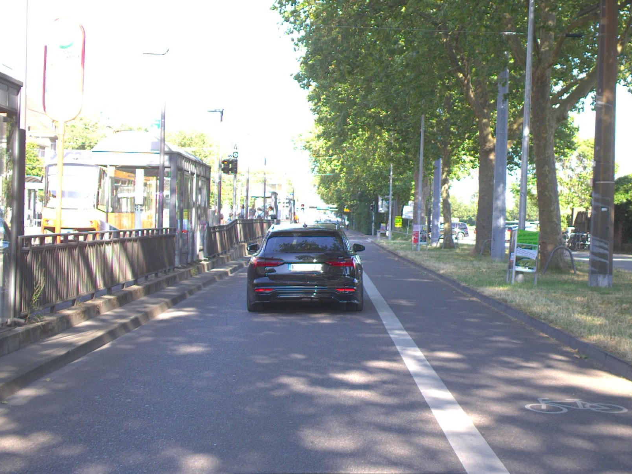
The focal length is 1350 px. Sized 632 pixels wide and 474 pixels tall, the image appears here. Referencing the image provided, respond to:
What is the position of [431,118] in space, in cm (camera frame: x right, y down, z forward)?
(553, -565, 6472)

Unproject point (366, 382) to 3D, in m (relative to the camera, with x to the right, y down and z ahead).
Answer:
(0.46, 1.34, 12.45)

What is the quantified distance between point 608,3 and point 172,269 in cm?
1172

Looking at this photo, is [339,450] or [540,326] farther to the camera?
[540,326]

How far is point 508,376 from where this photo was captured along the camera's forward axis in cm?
1302

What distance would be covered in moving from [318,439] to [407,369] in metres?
4.29

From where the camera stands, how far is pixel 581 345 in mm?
15765

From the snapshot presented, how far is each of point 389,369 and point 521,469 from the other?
542cm

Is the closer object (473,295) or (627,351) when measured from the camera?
(627,351)

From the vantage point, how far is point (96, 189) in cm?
5364

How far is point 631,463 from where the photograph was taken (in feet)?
27.6

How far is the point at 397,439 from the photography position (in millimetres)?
9185

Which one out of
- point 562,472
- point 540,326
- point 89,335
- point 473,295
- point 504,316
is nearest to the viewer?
point 562,472

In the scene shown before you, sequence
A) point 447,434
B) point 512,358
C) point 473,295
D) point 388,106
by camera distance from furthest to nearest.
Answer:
point 388,106
point 473,295
point 512,358
point 447,434

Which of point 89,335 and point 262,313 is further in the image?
point 262,313

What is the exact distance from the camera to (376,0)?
38.9 m

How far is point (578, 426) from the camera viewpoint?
9846 millimetres

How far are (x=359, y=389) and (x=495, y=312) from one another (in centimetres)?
1014

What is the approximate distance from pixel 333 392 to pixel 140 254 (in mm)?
11244

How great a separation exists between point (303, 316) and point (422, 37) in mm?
29047

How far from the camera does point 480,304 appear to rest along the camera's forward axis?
77.4 feet

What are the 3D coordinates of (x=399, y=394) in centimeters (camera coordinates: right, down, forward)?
(71, 133, 1152)

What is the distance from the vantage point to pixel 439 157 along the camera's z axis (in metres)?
72.5
